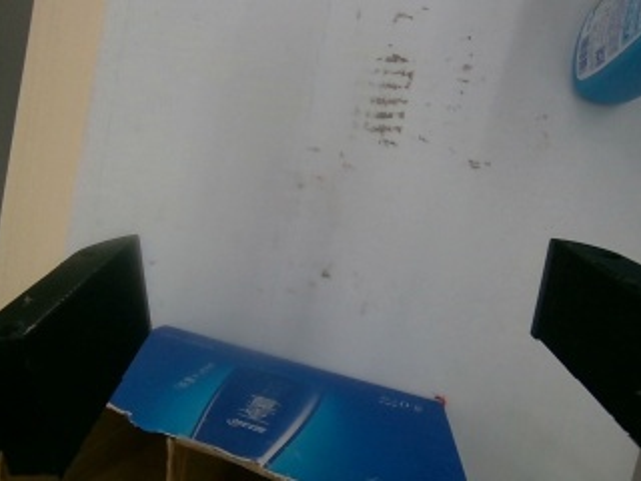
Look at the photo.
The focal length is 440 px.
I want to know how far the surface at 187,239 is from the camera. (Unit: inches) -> 14.8
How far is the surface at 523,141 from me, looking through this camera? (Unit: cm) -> 33.8
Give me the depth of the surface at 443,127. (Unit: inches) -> 13.6
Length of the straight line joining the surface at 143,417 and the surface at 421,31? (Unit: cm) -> 33.3
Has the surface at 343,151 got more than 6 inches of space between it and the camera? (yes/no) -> yes
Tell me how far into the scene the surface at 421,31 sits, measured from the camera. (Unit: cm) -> 34.5
